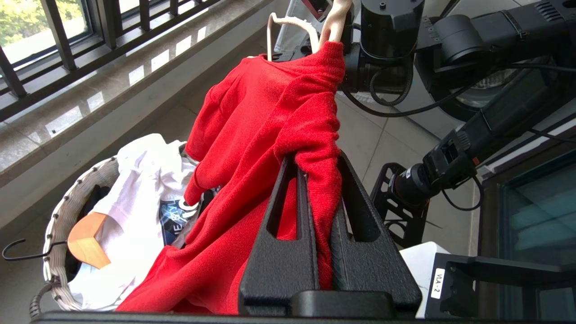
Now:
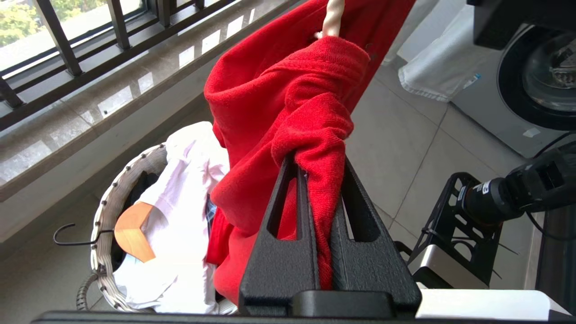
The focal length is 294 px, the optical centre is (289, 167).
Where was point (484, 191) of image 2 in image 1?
[407, 175]
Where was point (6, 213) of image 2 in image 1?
out of view
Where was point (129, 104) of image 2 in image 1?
[78, 123]
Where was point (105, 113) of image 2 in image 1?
[53, 132]
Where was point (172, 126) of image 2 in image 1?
[123, 141]
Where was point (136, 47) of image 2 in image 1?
[82, 68]
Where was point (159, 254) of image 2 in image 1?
[114, 259]
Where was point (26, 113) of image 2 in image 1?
out of view
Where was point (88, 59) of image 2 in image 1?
[33, 81]
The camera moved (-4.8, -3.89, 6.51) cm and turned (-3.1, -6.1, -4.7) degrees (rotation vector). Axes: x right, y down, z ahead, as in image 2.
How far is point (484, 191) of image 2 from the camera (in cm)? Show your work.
In image 1: (407, 175)
Lens distortion: small
Without the rotation = (407, 175) rotated by (3.1, 6.1, 4.7) degrees = (444, 171)
Disparity in x = 444 - 484 = -40 px
Pixels from centre = 444 - 289 = 155 px
Depth = (focal length × move right - pixels from centre × move ahead) / disparity = (294 × (-4.8) - 155 × 6.51) / (-40) = (-1411.2 - 1009.05) / (-40) = -2420.25 / (-40) = 60.5 cm
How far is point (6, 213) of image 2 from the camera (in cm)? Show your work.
In image 1: out of view, so can't triangulate
Estimated depth ≈ 62.5 cm
